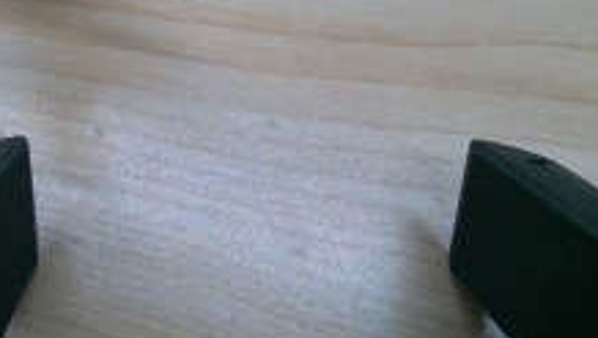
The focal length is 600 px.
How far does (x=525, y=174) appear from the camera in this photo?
8.1 centimetres

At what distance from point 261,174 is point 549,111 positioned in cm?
5.9

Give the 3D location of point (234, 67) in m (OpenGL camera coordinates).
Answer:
(-0.013, 0.021, -0.120)

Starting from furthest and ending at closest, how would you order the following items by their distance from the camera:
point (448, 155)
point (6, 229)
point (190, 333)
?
point (448, 155), point (190, 333), point (6, 229)

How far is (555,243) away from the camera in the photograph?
73mm

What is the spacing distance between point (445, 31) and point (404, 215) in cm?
4.5

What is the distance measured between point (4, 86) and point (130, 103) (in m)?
0.026

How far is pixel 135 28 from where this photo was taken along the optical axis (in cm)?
12.1

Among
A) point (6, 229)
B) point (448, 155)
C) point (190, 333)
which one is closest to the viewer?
point (6, 229)

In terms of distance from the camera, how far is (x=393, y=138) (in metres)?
0.118

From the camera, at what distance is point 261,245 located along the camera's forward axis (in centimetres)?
10.4

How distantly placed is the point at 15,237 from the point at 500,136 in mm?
90

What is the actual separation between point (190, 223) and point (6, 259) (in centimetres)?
3.5

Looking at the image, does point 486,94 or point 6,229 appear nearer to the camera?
point 6,229

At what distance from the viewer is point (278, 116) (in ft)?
0.381

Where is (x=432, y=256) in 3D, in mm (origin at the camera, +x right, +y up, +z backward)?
(22, -15, -108)

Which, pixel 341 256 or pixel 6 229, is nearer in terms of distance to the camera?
pixel 6 229

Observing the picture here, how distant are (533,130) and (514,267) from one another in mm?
50

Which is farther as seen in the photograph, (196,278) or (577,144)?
(577,144)

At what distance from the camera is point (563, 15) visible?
0.139 m

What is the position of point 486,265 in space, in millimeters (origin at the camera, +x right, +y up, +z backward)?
(25, -13, -87)

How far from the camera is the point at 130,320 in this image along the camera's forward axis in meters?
0.094

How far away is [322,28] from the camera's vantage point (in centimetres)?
12.8
